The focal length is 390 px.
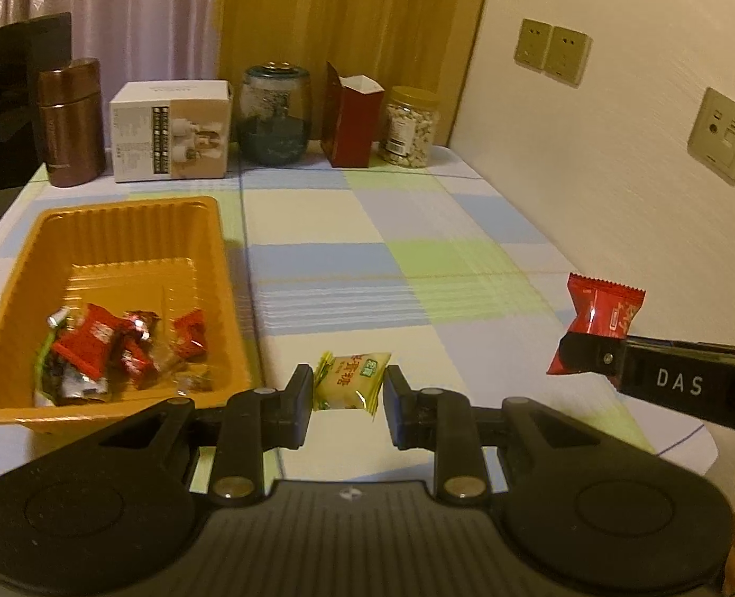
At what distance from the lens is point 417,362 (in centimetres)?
36.1

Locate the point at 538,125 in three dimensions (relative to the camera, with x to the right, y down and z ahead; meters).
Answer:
(0.294, -0.290, 0.582)

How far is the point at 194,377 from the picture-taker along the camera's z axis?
0.289 m

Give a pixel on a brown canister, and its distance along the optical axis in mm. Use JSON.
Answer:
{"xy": [70, 124], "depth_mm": 421}

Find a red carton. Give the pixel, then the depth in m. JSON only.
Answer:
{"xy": [355, 121], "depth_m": 0.597}

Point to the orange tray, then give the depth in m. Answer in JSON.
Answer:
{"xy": [112, 229], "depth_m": 0.360}

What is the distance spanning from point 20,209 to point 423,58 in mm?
775

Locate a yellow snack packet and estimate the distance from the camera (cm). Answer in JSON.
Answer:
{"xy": [351, 380], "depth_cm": 15.1}

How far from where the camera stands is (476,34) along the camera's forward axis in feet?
2.195

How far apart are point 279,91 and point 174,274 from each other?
33.4cm

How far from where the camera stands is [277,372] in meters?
0.326

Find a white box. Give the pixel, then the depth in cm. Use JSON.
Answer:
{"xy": [173, 131], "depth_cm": 48.6}

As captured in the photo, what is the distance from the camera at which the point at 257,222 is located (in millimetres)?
492

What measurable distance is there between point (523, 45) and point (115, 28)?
138.7 centimetres

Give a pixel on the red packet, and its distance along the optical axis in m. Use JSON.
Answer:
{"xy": [601, 309], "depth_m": 0.196}

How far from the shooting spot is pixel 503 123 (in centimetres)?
66.0

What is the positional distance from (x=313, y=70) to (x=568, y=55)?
1.476 feet

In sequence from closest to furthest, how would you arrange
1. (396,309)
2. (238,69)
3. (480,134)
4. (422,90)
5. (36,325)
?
(36,325)
(396,309)
(238,69)
(422,90)
(480,134)

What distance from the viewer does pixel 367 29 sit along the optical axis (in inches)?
23.94

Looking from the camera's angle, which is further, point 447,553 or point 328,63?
point 328,63

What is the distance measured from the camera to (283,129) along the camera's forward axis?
56.4 cm

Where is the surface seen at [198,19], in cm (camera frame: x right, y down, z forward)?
(-60.2, -100.4, 106.7)

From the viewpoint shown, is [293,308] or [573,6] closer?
[293,308]
